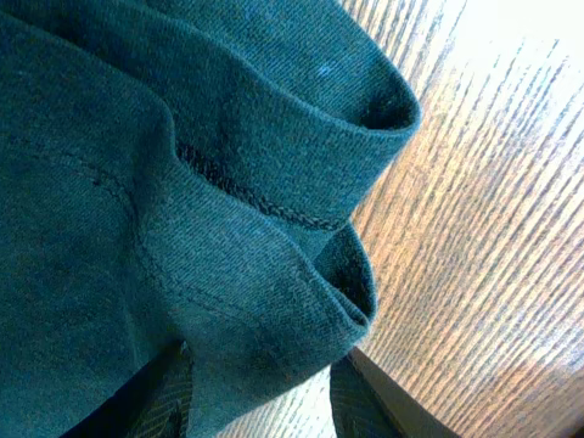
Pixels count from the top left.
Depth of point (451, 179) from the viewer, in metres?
0.087
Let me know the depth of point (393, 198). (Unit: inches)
3.5
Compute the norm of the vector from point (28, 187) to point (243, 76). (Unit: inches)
2.1
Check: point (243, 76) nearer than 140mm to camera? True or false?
true
